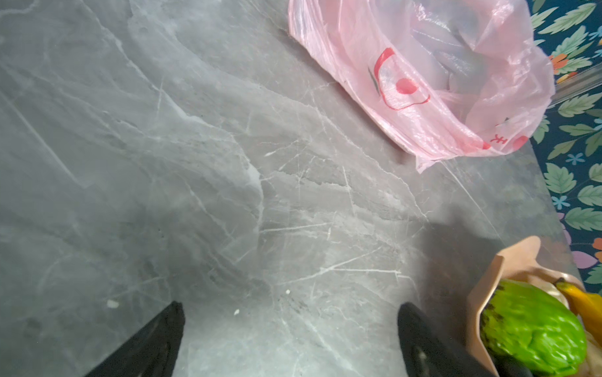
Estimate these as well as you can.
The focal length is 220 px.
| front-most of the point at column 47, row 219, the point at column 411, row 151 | point at column 47, row 219 |
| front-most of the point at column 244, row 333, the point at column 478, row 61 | point at column 244, row 333 |
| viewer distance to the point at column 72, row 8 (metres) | 0.148 |
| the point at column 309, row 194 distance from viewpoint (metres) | 0.202 |
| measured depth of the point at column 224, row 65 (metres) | 0.196 |
